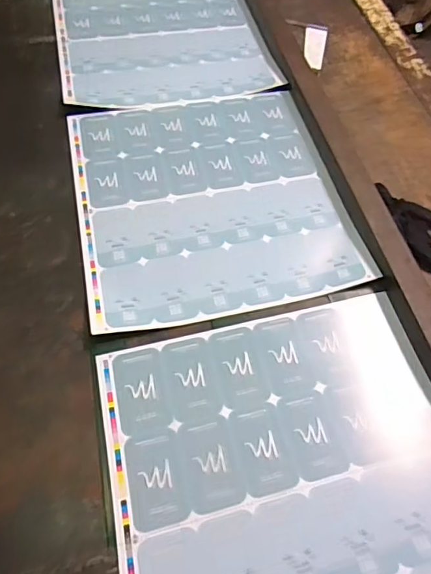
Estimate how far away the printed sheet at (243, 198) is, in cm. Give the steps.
Opposite edges: (86, 302), (378, 269)
Physical size ≈ 41.4 cm
Apparent size = √((378 − 86)² + (302 − 269)²) = 294 px
Focal length ≈ 510 px
Depth = focal length × physical size / apparent size = 510 × 41.4 / 294 = 71.8 cm
